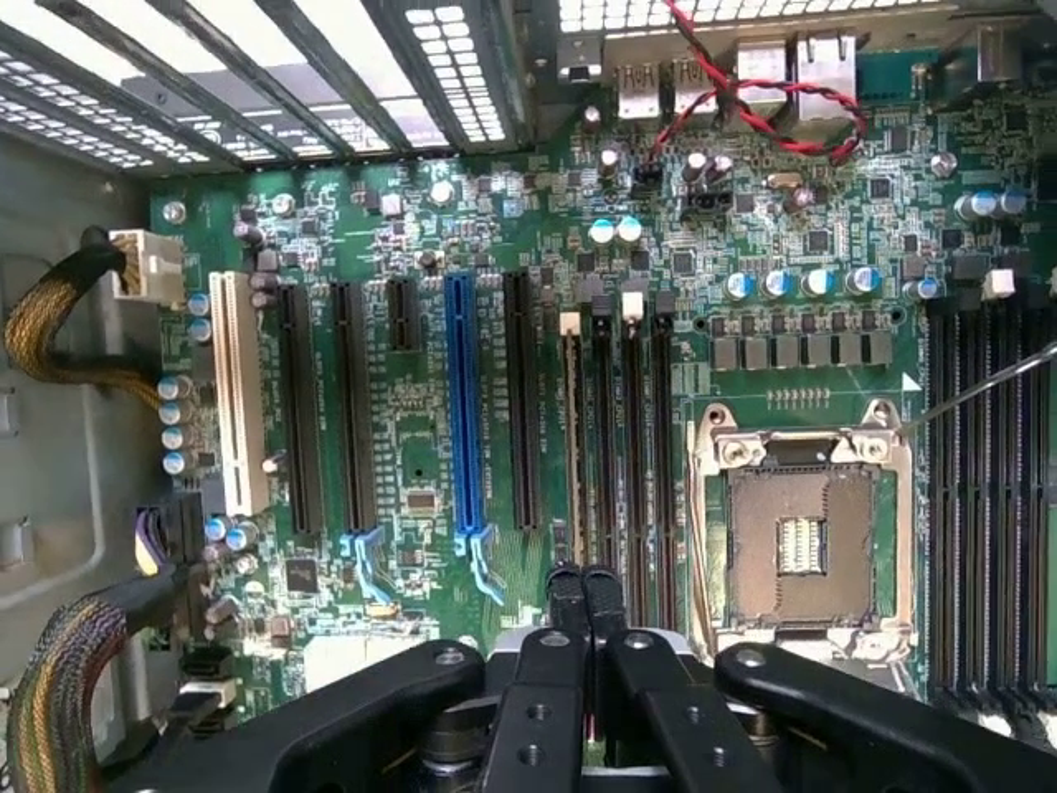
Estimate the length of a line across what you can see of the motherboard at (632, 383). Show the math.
Real size ≈ 30.7 cm
Opposite edges: (164, 397), (1045, 372)
Size in the image = √((1045 − 164)² + (397 − 372)²) = 881 px
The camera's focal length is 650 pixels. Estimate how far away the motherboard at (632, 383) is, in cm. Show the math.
Distance = focal length × real size ÷ size in the image = 650 × 30.7 ÷ 881 = 22.7 cm
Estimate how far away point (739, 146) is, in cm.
22.2
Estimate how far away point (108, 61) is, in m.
0.152
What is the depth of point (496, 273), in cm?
23.2
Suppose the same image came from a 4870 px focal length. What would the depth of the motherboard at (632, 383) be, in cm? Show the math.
Distance = focal length × real size ÷ size in the image = 4870 × 30.7 ÷ 881 = 169.7 cm
